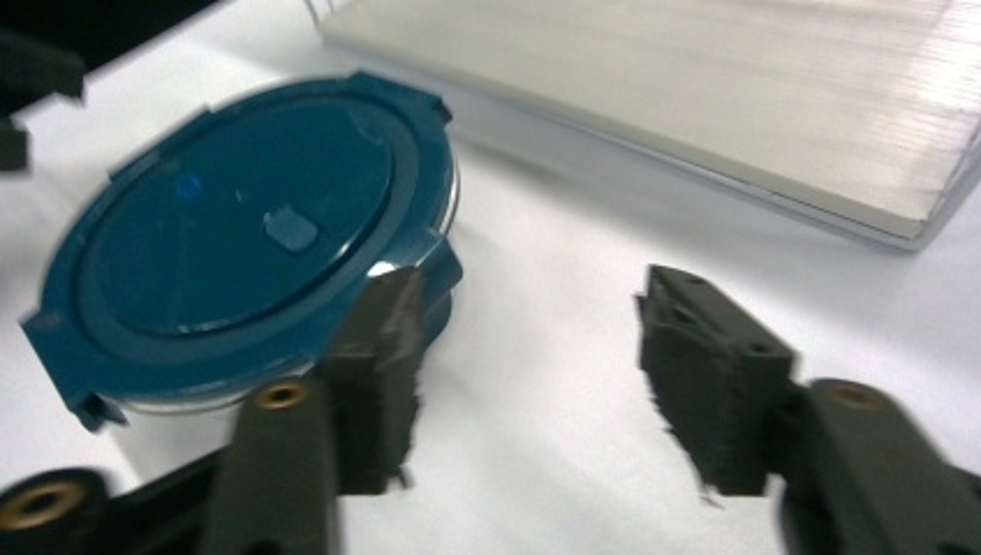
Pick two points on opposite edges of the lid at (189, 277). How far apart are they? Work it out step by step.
Physical size ≈ 14.0 cm
Endpoints: (45, 360), (442, 133)
Size in the image = √((442 - 45)² + (360 - 133)²) = 457 px
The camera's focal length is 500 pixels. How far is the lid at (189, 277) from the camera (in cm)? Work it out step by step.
Depth = focal length · physical size / size in the image = 500 · 14.0 / 457 = 15.3 cm
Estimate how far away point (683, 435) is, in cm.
8.6
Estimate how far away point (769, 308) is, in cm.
19.0
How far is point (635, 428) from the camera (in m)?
0.174
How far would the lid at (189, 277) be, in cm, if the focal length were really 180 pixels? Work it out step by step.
Depth = focal length · physical size / size in the image = 180 · 14.0 / 457 = 5.5 cm
